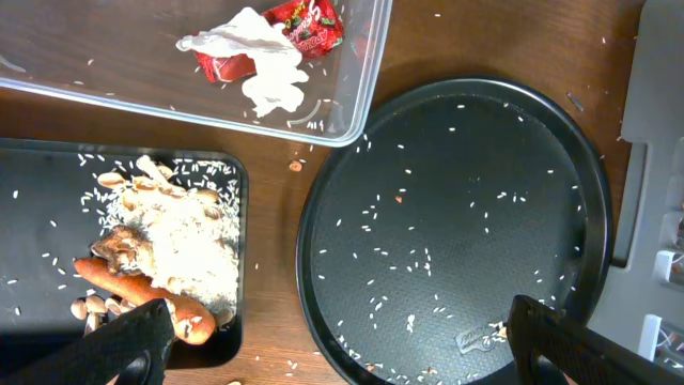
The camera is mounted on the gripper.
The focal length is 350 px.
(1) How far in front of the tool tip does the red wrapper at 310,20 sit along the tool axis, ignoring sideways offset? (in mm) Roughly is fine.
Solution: Roughly 270 millimeters.
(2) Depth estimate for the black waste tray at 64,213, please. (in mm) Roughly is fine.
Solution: Roughly 297 millimeters.
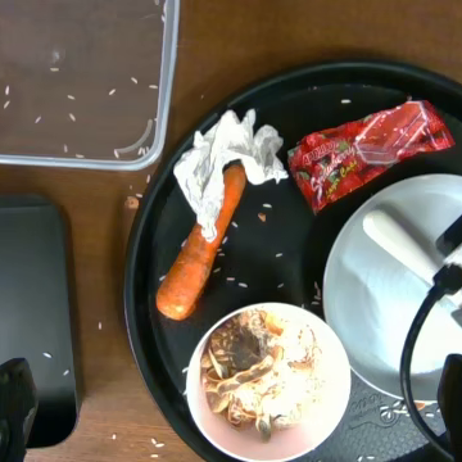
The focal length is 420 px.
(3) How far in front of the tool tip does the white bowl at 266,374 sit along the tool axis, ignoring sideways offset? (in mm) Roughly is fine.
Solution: Roughly 171 millimeters.
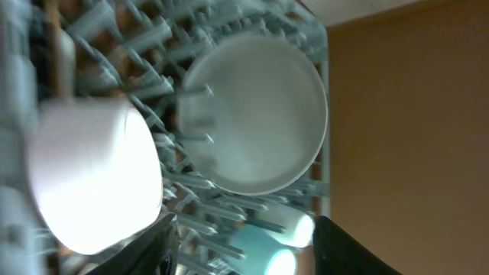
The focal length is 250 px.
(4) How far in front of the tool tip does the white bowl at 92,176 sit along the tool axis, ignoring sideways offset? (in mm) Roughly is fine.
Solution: Roughly 73 millimeters.
